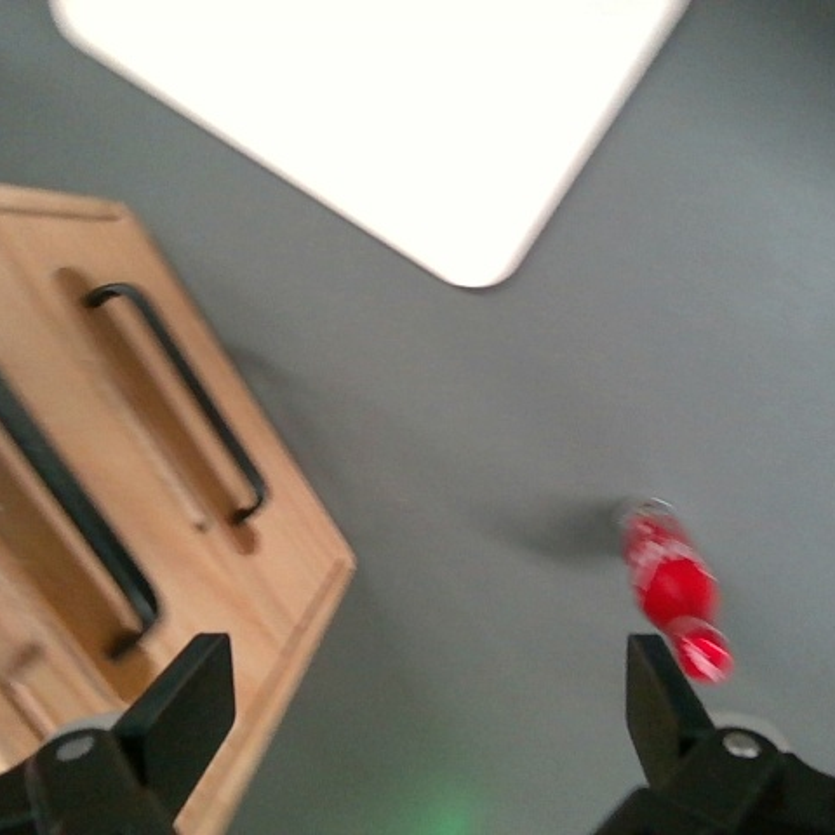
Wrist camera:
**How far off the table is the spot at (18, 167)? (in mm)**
0 millimetres

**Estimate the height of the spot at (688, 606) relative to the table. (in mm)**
136 millimetres

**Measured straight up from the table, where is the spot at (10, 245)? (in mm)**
159 millimetres

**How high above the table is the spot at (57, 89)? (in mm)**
0 millimetres

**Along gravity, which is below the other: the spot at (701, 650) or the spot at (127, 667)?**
the spot at (701, 650)

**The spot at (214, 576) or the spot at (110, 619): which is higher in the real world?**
the spot at (110, 619)

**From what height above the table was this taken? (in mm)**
523 millimetres

